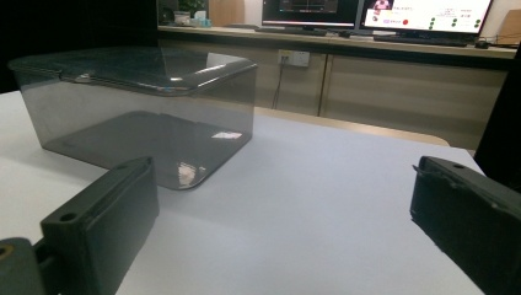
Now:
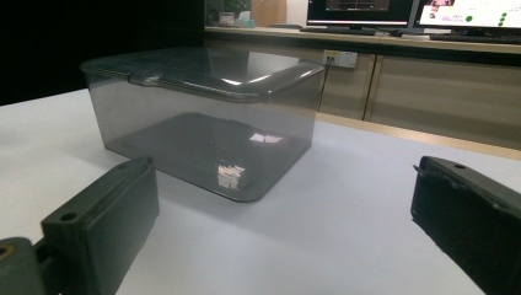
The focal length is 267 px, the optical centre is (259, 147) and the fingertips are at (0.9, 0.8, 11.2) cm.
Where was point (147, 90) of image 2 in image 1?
[82, 87]
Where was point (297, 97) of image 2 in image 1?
[231, 92]
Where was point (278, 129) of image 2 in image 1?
[212, 122]
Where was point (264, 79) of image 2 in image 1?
[196, 74]
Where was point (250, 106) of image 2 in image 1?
[179, 100]
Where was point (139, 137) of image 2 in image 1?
[80, 136]
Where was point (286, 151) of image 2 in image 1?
[224, 143]
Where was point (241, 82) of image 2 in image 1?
[172, 78]
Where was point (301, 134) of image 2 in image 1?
[239, 127]
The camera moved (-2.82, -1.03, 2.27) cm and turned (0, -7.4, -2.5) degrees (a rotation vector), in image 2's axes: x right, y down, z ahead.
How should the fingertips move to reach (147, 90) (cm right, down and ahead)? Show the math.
Same point in image 1: (82, 87)
Lens distortion: small, but there's too little parallax to triangulate reliably
Depth ≈ 24.7 cm
Right of the camera = (x - centre x) * depth / focal length = (147 - 259) * 24.7 / 267 = -10.4 cm
Down from the camera = (y - centre y) * depth / focal length = (90 - 147) * 24.7 / 267 = -5.3 cm
Offset = (right, down, depth) - fingertips = (-10.4, -5.3, 24.7) - (0.9, 0.8, 11.2) = (-11.3, -6.1, 13.5) cm
Between the fingers? no
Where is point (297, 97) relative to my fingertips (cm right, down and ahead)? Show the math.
Same point in image 1: (231, 92)
Lens distortion: small
Corrected for the turn = (231, 92) rotated by (0, 7.4, 2.5) degrees = (268, 92)
Disparity in x = 268 - 297 = -29 px
Pixels from centre = 268 - 259 = 9 px
Depth = (focal length * move right - pixels from centre * move ahead) / disparity = (267 * (-2.82) - 9 * 2.27) / (-29) = (-752.94 - 20.43) / (-29) = -773.37 / (-29) = 26.7 cm
Right of the camera = (x - centre x) * depth / focal length = (297 - 259) * 26.7 / 267 = 3.8 cm
Down from the camera = (y - centre y) * depth / focal length = (97 - 147) * 26.7 / 267 = -5.0 cm
Offset = (right, down, depth) - fingertips = (3.8, -5.0, 26.7) - (0.9, 0.8, 11.2) = (2.9, -5.8, 15.5) cm
Between the fingers? no
